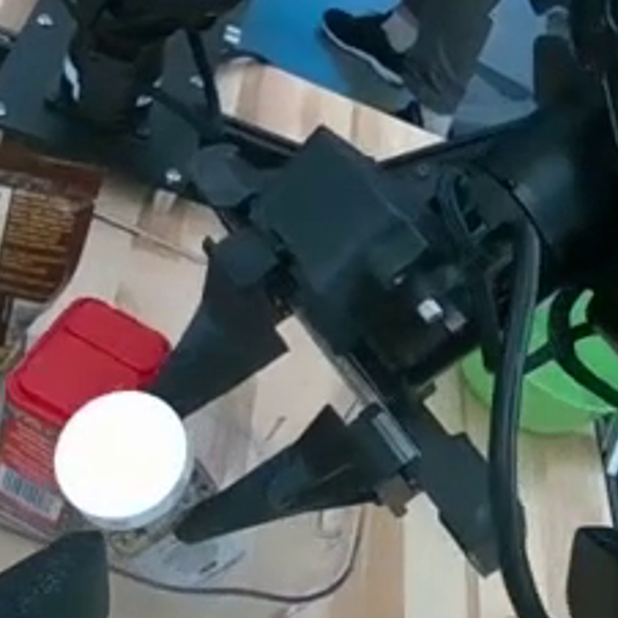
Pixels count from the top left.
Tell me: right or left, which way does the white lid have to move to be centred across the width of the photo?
right

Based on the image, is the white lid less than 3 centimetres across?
nope

